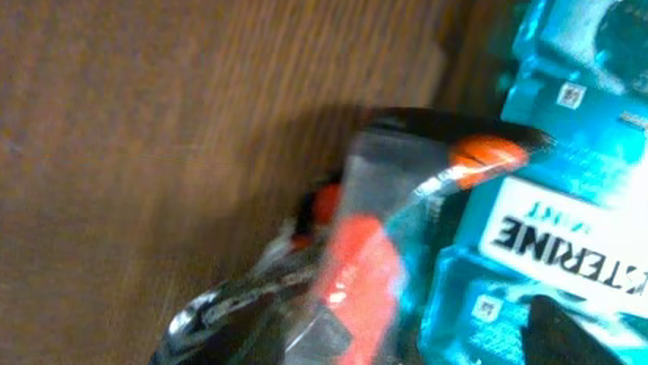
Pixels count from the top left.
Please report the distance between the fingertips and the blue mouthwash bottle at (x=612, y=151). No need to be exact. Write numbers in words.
eight centimetres
